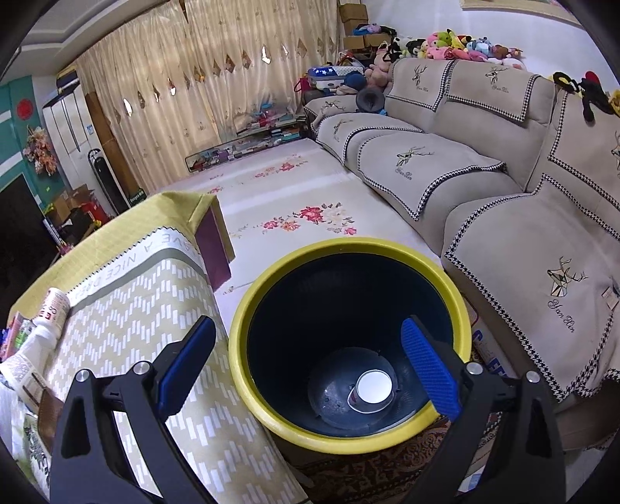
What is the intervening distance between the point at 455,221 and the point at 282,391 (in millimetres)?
710

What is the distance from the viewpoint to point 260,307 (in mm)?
262

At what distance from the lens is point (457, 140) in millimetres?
1051

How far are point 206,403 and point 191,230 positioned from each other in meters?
0.345

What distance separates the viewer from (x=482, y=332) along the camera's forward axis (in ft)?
2.078

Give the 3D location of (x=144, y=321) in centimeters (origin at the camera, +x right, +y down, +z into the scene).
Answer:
(-16.6, 6.8, 19.3)

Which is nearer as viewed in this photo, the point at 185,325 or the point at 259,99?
the point at 185,325

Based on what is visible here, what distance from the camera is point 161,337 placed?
178 mm

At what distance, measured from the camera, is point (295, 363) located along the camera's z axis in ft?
1.088

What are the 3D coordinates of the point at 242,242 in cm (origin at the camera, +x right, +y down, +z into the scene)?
(-32.3, -6.0, 114.9)

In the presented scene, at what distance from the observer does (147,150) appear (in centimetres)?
212.3

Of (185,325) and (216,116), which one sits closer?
(185,325)

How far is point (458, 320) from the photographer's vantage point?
187 mm

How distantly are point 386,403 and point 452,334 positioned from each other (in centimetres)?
17.3

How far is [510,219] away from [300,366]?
71.3 cm

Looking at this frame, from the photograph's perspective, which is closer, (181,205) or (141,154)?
(181,205)

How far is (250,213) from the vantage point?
4.390 ft
